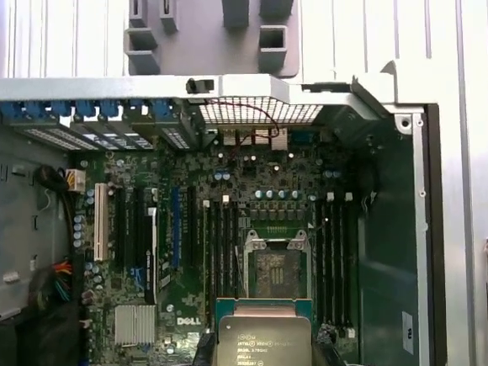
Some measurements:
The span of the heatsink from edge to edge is 0.044 metres.
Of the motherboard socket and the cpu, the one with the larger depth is the motherboard socket.
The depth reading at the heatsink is 0.364 metres.
